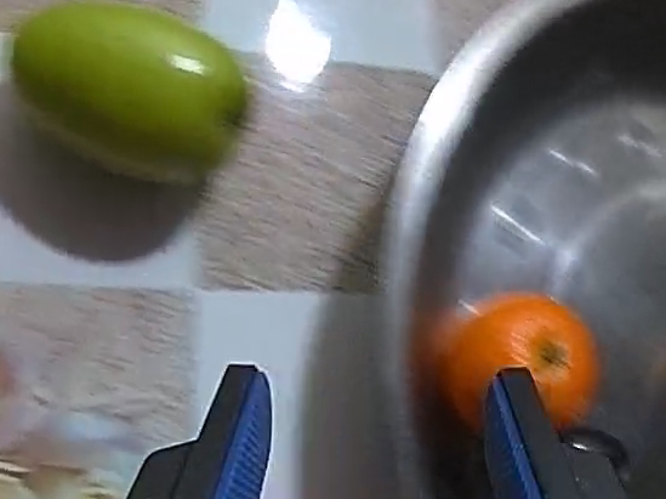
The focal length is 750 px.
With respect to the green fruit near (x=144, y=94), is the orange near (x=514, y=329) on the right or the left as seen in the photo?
Right
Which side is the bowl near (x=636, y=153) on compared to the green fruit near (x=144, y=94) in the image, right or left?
Right
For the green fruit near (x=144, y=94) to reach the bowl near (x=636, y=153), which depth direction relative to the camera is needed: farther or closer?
Farther
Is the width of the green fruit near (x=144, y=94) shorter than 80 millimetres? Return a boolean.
True
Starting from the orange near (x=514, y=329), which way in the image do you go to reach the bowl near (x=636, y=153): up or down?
Up
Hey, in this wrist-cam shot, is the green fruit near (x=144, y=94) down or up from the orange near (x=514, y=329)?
Up
